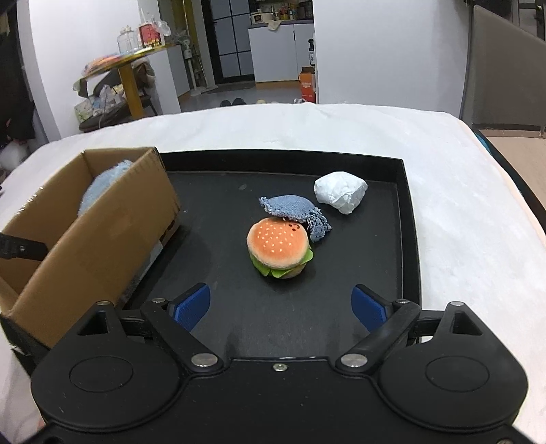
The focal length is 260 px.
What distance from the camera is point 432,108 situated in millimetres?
1103

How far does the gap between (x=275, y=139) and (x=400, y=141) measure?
0.20 m

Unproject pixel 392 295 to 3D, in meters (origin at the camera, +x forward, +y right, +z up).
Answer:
(0.166, 0.082, -0.051)

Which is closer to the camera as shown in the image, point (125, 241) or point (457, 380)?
point (457, 380)

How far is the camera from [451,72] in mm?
922

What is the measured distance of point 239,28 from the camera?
7.204 ft

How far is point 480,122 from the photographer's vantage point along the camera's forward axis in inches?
15.75

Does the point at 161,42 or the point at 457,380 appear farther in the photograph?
the point at 161,42

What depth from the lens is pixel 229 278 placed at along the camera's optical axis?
0.19 metres

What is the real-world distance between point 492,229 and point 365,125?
28.0 cm

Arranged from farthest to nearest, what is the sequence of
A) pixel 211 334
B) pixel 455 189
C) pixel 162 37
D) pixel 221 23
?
1. pixel 221 23
2. pixel 162 37
3. pixel 455 189
4. pixel 211 334

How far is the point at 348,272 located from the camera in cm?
18.5

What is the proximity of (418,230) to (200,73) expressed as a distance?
3116 millimetres

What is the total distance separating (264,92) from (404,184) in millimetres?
2237

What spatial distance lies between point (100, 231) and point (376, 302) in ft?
0.57

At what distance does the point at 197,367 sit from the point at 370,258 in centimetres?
16.4

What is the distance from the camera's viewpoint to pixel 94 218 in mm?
139

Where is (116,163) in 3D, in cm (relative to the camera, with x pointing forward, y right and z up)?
(21.5, -16.2, 6.1)

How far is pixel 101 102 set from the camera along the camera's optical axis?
44.45 inches

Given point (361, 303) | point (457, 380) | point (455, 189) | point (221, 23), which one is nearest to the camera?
point (457, 380)

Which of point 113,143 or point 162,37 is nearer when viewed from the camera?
point 113,143

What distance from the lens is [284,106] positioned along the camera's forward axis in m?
0.52

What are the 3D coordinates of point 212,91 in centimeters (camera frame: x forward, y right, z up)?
(253.2, -73.6, 150.2)
